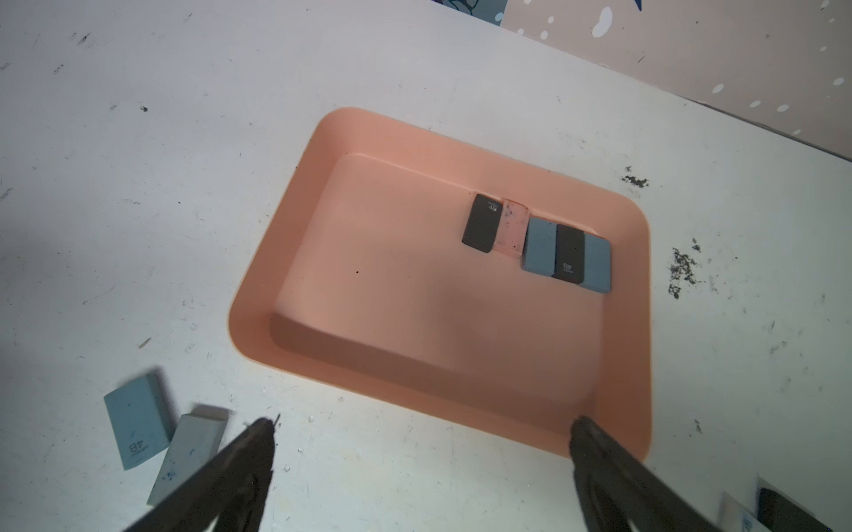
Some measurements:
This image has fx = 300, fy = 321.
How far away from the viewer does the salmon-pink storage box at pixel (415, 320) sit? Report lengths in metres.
Roughly 0.229 metres.
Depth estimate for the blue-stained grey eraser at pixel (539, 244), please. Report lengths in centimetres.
Roughly 25.1 centimetres.
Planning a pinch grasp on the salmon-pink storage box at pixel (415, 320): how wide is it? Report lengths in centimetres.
Roughly 18.9 centimetres.
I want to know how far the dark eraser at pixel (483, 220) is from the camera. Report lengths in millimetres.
Roughly 252 millimetres.
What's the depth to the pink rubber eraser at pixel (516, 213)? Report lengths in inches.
Roughly 10.2 inches.
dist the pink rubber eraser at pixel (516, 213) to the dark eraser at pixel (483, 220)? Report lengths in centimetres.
Roughly 3.1 centimetres.
